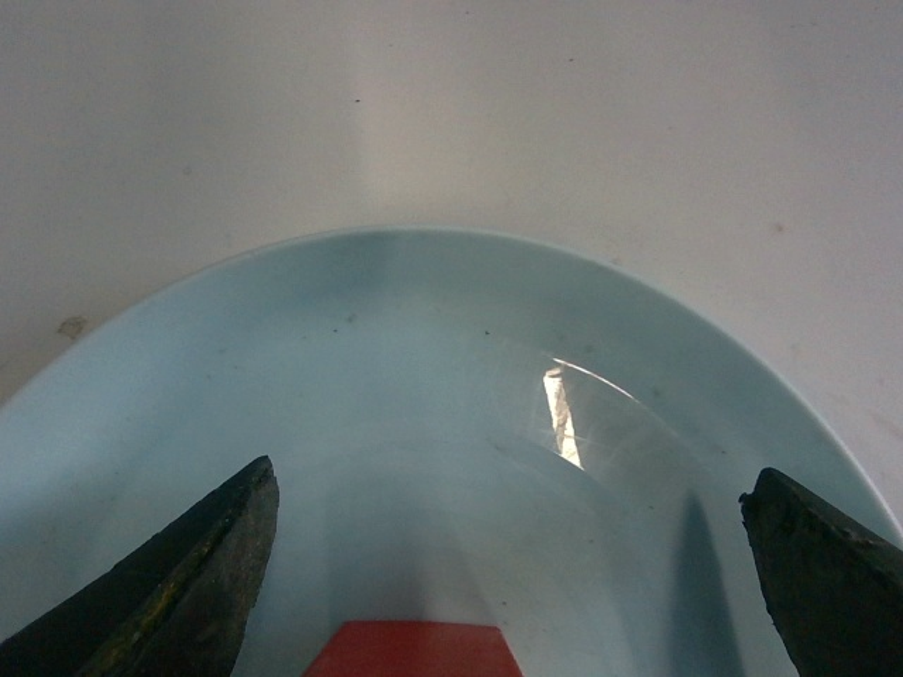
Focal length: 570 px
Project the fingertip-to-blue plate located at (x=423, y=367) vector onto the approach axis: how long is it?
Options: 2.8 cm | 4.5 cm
2.8 cm
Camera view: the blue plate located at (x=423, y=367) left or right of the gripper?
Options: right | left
left
